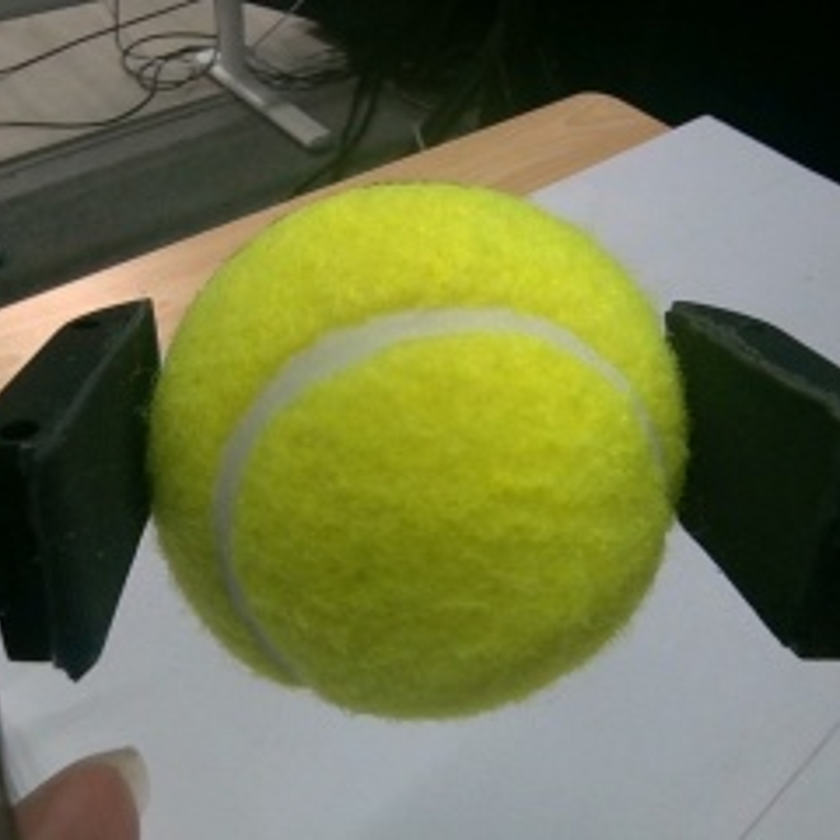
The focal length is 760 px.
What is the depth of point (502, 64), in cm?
154.3
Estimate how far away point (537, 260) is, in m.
0.089
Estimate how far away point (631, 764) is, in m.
0.256
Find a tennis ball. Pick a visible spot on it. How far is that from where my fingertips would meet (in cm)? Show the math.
Where the fingertips would meet: pixel (394, 387), depth ≈ 10.8 cm
Tennis ball: pixel (418, 411), depth ≈ 7.9 cm
Ahead = object depth − fingertip depth = 7.9 − 10.8 = -2.9 cm
Right of the fingertips ≈ 0.1 cm
Down from the fingertips ≈ 0.4 cm
Total distance = √(ahead² + right² + down²) = √((-2.9)² + 0.1² + 0.4²) = 2.9 cm
